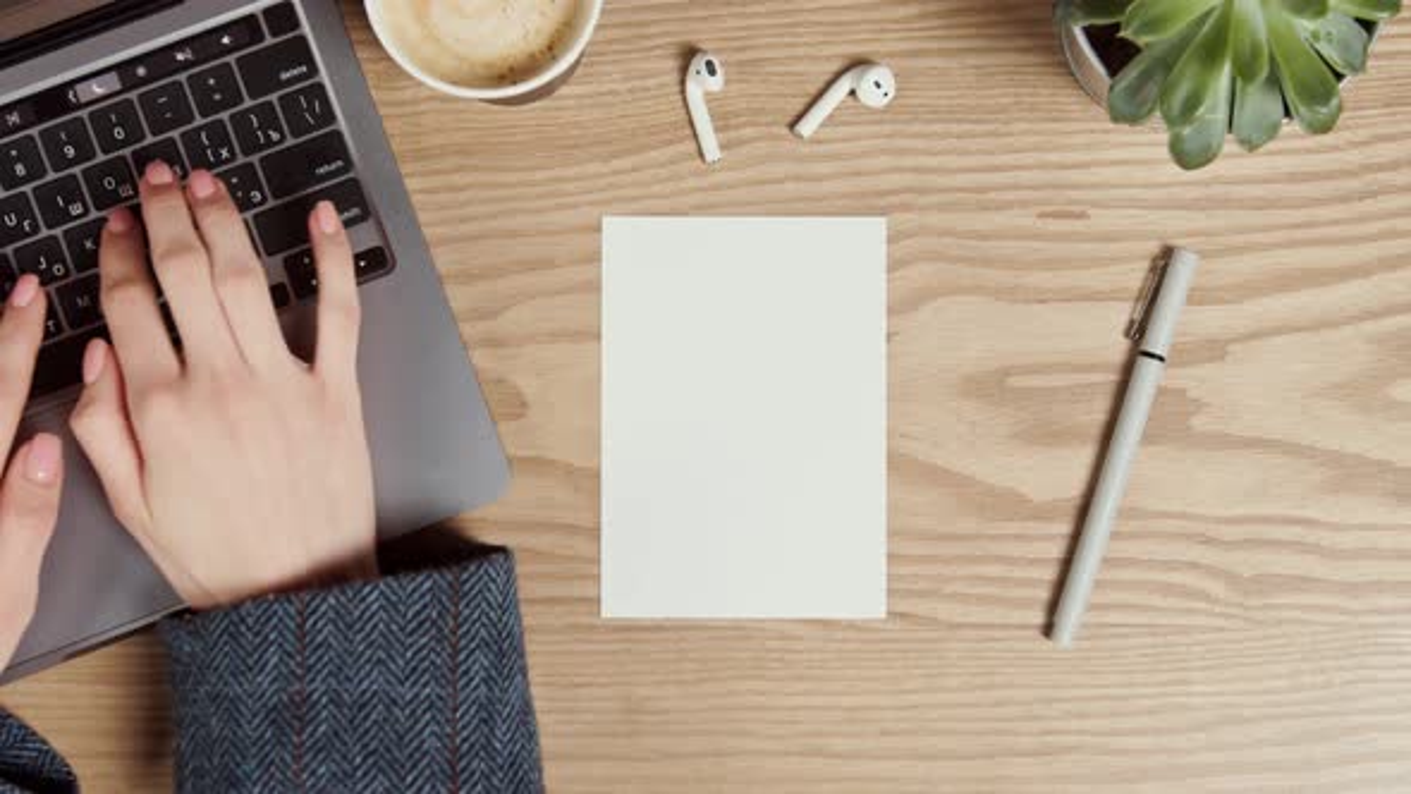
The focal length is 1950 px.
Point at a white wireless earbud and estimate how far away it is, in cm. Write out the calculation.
Location: (697, 101)
Endpoints: (701, 53), (706, 161)
Span in pixels = sqrt((706 - 701)^2 + (161 - 53)^2) = 108 px
True span: about 3.9 cm
Distance = focal length * true span / span in pixels = 1950 * 3.9 / 108 = 70.4 cm
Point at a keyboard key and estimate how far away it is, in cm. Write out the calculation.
Location: (297, 211)
Endpoints: (259, 235), (362, 194)
Span in pixels = sqrt((362 - 259)^2 + (235 - 194)^2) = 111 px
True span: about 4.0 cm
Distance = focal length * true span / span in pixels = 1950 * 4.0 / 111 = 70.3 cm
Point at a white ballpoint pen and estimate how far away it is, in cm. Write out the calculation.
Location: (1127, 436)
Endpoints: (1060, 642), (1185, 249)
Span in pixels = sqrt((1185 - 1060)^2 + (642 - 249)^2) = 412 px
True span: about 15.1 cm
Distance = focal length * true span / span in pixels = 1950 * 15.1 / 412 = 71.5 cm
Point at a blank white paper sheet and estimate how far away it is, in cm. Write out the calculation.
Location: (742, 419)
Endpoints: (742, 218), (742, 615)
Span in pixels = 615 - 218 = 397 px
True span: about 14.8 cm
Distance = focal length * true span / span in pixels = 1950 * 14.8 / 397 = 72.7 cm
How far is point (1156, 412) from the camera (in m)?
0.726
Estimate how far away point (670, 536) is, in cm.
72.5
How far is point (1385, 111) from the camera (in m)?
0.719
